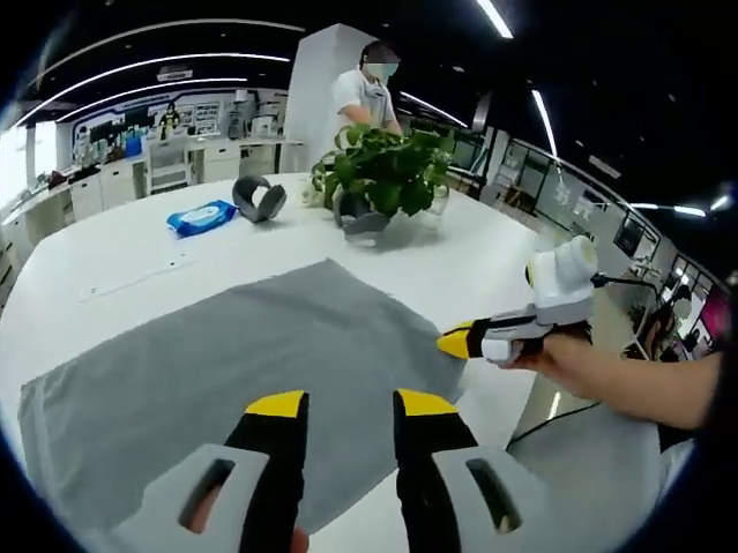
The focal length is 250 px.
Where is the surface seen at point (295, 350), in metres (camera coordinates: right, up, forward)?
(-0.095, -0.095, 0.295)

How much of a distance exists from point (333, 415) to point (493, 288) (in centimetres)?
48.0

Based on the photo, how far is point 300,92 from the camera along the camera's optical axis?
275.4cm

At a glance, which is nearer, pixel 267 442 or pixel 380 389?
pixel 267 442

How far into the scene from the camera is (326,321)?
0.350m

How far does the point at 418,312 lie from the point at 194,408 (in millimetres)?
364

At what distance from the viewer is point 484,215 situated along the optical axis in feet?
3.876

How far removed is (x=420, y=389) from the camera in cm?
28.3

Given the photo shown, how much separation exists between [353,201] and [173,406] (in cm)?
60.0

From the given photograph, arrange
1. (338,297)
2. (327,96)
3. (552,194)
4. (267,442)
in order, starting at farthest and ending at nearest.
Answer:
(552,194) > (327,96) > (338,297) > (267,442)

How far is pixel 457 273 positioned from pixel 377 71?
1.572 metres

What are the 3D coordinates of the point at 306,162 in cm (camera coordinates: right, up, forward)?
(-80.4, 150.1, 288.8)

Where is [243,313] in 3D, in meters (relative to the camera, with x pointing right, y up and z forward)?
(-0.184, -0.054, 0.322)

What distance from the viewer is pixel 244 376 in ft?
0.794

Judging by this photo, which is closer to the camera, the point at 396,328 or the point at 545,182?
the point at 396,328

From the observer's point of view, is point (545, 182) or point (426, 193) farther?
point (545, 182)

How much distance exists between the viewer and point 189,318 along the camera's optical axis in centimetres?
28.3

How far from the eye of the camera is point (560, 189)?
4.540 m

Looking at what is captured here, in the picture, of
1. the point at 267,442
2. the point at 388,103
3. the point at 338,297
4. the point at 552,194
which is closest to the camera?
the point at 267,442

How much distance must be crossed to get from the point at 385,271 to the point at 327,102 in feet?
9.839

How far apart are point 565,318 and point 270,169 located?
13.370ft

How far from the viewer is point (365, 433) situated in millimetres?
222

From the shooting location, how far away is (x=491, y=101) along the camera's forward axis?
4.363 ft
